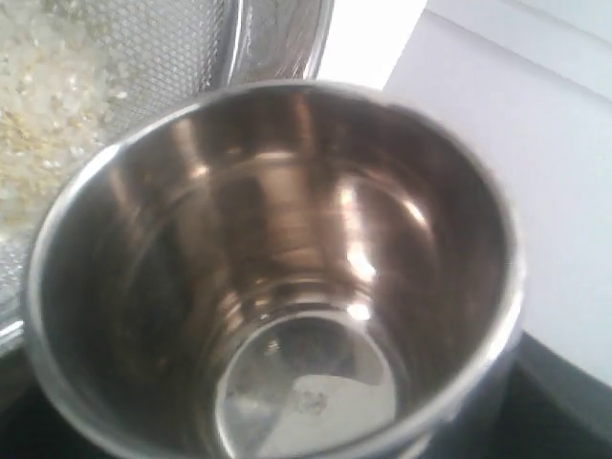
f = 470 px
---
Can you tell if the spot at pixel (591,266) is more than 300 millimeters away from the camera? Yes.
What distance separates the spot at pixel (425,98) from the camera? 841 millimeters.
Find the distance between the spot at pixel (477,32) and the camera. 785 millimeters.
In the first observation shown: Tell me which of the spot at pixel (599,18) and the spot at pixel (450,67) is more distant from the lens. The spot at pixel (450,67).
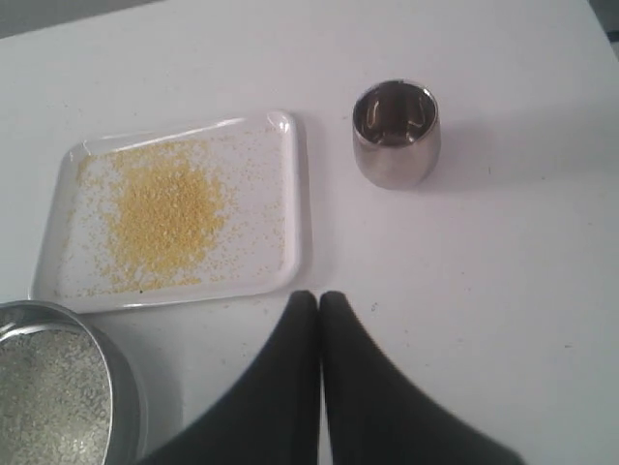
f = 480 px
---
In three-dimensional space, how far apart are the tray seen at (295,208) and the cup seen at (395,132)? 118 millimeters.
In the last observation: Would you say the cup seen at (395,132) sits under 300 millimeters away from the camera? No.
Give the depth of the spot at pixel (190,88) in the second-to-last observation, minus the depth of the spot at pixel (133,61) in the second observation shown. -390 millimeters.
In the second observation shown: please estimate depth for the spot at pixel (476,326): 377 millimeters.
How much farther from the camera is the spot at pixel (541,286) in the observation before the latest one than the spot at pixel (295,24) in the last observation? 130 millimeters.
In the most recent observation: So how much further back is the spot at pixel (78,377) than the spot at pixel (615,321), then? 57 millimeters.
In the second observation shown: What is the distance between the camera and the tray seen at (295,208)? 456 millimeters.
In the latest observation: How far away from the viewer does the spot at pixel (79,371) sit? 420 millimeters.
